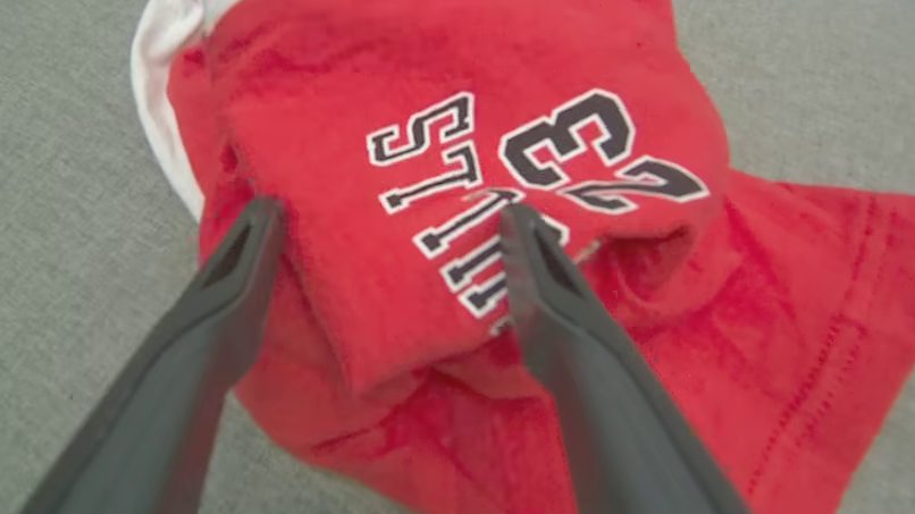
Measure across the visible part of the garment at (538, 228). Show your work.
Real size ≈ 21.1 cm
Opposite edges: (133, 56), (904, 384)
Size in pixels = √((904 − 133)² + (384 − 56)²) = 838 px
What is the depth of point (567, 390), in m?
0.074
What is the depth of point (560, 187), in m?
0.113
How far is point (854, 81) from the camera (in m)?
0.203
